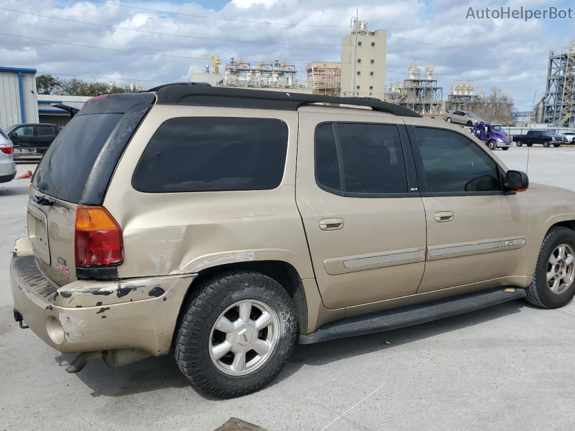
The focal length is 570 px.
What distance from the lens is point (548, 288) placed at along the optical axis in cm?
525

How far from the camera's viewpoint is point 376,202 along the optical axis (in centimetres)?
406

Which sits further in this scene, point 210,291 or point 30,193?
point 30,193

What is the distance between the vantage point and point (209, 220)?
3341mm

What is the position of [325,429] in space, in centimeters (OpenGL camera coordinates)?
(22, -122, -322)

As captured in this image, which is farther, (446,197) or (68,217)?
(446,197)

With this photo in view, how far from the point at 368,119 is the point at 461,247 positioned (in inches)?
50.0

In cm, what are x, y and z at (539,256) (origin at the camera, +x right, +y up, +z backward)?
(225, -37, -508)

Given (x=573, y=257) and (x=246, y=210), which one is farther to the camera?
(x=573, y=257)

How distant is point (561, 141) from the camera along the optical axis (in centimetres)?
5256

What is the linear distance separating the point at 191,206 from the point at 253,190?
446mm

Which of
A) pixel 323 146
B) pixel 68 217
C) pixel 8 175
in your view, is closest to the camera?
pixel 68 217

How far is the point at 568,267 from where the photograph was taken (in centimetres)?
542

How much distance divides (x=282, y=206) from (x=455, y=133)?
6.19 ft

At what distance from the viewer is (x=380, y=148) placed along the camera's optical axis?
424 cm

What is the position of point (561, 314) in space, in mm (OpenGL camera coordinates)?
(2563, -921, -5285)

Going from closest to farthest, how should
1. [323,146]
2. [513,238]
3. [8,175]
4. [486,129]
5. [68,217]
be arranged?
[68,217], [323,146], [513,238], [8,175], [486,129]

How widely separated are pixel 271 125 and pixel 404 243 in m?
1.31

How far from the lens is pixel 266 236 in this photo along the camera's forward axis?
3.52 meters

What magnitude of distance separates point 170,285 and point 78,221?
24.1 inches

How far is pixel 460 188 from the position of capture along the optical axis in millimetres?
4609

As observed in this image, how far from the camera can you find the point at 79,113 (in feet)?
13.0

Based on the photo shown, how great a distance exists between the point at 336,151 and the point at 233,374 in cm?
166
